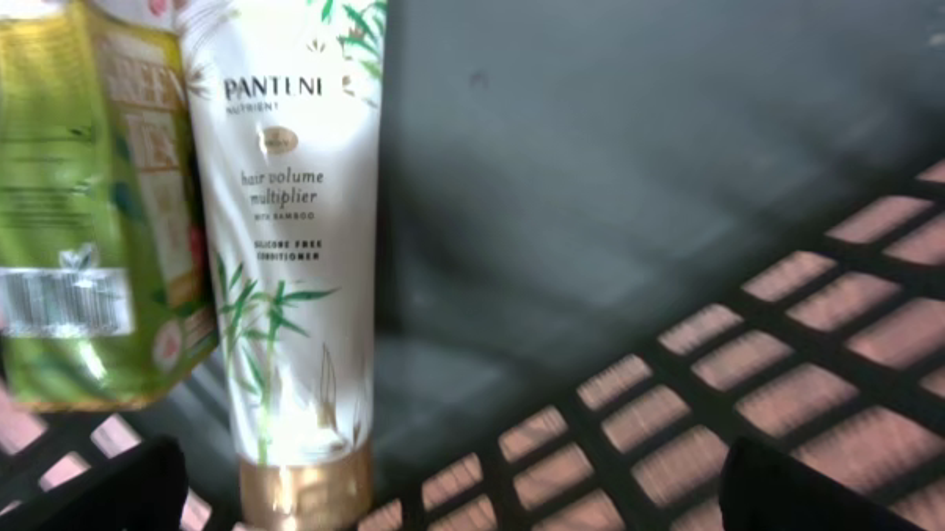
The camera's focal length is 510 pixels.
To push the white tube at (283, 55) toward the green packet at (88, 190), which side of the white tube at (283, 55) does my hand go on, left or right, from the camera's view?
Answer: right
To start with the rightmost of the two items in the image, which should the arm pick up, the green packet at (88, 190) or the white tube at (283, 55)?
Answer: the white tube
